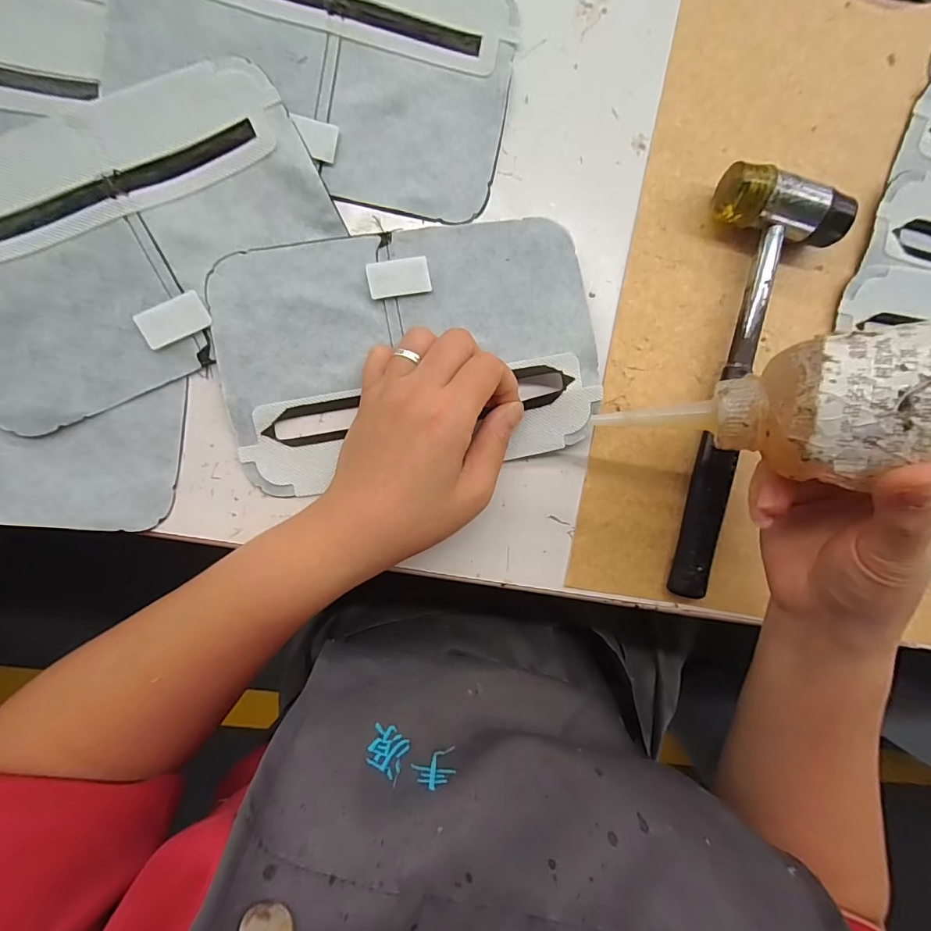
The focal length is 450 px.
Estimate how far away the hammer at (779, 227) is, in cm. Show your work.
Edges: (830, 186), (668, 589)
True span across the line of sight ≈ 24.8 cm
Span in pixels = sqrt((830 - 668)^2 + (589 - 186)^2) = 434 px
Depth = focal length * true span / span in pixels = 450 * 24.8 / 434 = 25.7 cm
